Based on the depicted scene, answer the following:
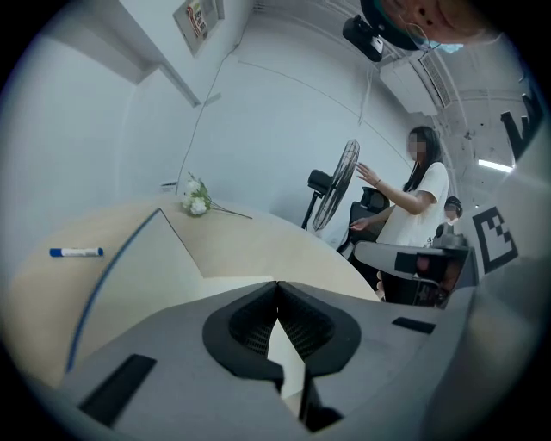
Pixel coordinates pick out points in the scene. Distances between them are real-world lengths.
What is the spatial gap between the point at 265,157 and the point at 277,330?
1.522 metres

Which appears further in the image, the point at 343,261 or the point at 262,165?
the point at 262,165

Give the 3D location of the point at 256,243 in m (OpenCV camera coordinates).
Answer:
(-0.062, 0.087, 0.433)

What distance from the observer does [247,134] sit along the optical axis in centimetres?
127.4

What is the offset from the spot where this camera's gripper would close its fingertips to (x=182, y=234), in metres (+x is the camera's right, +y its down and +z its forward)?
(-0.279, -0.004, 0.223)

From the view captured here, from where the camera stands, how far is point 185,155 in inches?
43.93

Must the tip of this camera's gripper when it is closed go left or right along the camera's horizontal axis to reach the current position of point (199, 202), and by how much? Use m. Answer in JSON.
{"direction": "left", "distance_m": 0.292}

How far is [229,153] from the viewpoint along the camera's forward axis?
1315 mm

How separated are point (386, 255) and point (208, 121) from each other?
1.708 meters

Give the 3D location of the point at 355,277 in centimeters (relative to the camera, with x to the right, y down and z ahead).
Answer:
(29.3, 21.8, 40.1)

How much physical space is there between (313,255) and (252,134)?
4.585ft

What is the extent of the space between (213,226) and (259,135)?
1.288m

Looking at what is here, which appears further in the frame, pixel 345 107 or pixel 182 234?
pixel 345 107

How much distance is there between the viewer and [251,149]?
4.416 ft

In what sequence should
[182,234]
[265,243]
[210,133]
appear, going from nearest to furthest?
[182,234], [265,243], [210,133]

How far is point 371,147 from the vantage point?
1.579 m

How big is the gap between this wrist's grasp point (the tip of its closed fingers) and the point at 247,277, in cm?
19.2

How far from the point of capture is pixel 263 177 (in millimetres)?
1489

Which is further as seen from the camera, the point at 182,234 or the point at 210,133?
the point at 210,133

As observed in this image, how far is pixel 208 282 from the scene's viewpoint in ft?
0.717

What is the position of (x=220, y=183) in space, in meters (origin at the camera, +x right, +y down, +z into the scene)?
(-0.634, -0.397, 1.421)

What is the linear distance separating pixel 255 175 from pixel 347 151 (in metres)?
1.018

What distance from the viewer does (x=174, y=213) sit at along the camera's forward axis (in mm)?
428

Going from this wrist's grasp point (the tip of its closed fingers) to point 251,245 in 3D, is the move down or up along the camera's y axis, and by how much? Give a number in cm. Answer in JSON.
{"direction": "down", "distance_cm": 3.5}

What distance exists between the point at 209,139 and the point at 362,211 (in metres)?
1.742

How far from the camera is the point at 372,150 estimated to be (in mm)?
1597

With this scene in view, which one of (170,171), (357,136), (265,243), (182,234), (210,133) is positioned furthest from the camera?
(357,136)
